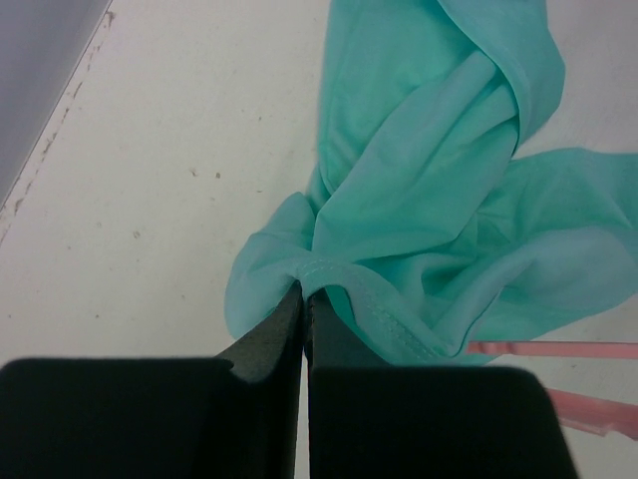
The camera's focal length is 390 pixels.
the t-shirt located at (419, 170) vs the surface at (80, 65) farther	the surface at (80, 65)
distance camera to the surface at (489, 319)	341 mm
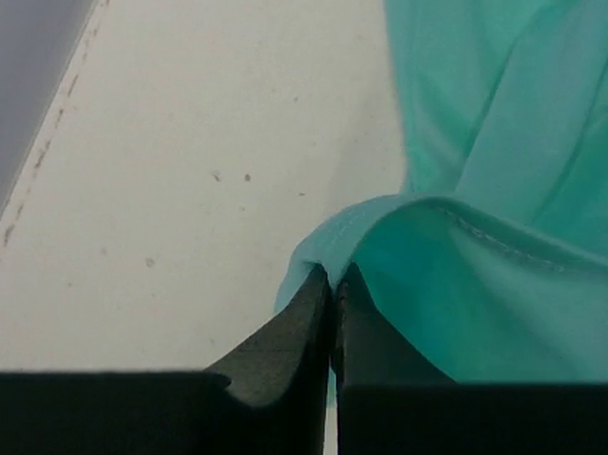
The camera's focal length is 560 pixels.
the surface at (54, 37) vs the shirt located at (553, 145) farther	the surface at (54, 37)
distance camera to the surface at (266, 26)	439 mm
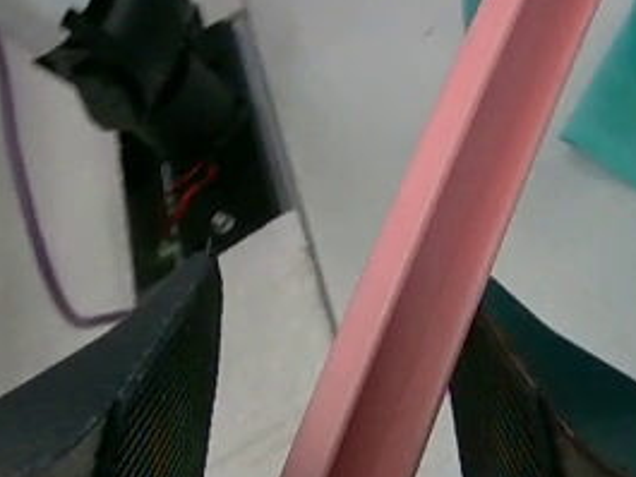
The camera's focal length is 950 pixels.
the pink bar located at (409, 363) vs the surface at (627, 439) farther	the pink bar located at (409, 363)
distance camera to the surface at (37, 399)	92 mm
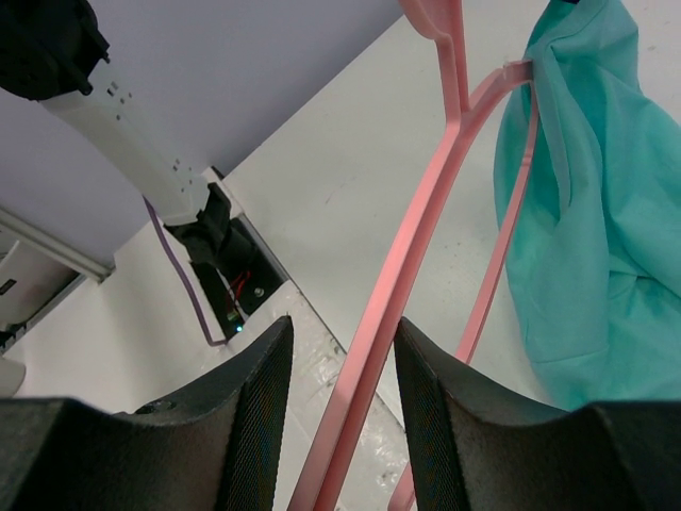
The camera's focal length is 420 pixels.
the surface at (154, 37) vs the surface at (217, 198) farther	the surface at (154, 37)
distance camera to the surface at (325, 445)	104 mm
